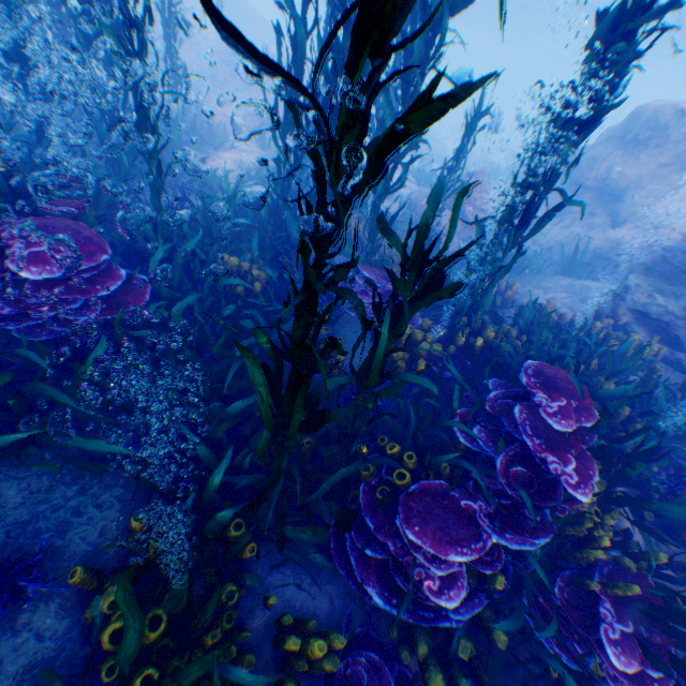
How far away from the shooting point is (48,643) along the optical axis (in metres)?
2.46

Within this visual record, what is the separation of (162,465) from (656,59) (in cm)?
6041

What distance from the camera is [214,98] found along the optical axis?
17281 millimetres

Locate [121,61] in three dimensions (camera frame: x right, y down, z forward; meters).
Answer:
(-2.43, -3.09, 3.77)

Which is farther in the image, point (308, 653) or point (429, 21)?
point (308, 653)

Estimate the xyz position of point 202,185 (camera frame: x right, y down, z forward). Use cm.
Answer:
(-345, -385, 841)

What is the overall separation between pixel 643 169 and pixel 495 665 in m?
15.0

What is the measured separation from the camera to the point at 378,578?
3277 mm

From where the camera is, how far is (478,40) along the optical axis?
56.7 meters

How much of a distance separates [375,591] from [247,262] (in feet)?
15.7

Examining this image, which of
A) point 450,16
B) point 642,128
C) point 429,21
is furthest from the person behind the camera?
point 642,128

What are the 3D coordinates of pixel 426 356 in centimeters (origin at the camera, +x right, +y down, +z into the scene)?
(123, 20, 507)

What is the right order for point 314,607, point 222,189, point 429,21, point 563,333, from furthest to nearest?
point 222,189 > point 563,333 > point 314,607 > point 429,21

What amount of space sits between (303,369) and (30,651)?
2739 mm

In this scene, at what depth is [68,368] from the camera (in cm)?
341

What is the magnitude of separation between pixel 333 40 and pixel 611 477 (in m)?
4.68

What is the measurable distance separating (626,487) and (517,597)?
2.27m

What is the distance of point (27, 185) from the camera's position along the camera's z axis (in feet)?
13.0

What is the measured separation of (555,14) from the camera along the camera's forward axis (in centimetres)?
3375

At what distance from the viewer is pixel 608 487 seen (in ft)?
12.5

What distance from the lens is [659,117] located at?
11.3 meters

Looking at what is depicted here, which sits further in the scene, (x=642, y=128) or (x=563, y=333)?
(x=642, y=128)

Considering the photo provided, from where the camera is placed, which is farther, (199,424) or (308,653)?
(199,424)
